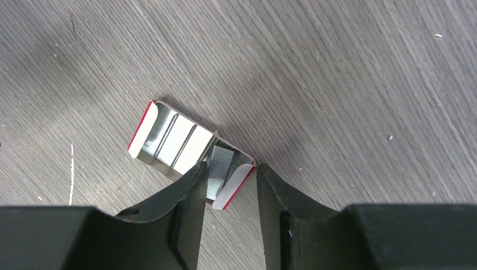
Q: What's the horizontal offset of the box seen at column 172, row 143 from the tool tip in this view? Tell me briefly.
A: 3.7 cm left or so.
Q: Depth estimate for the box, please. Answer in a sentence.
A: The depth is 15.4 cm.
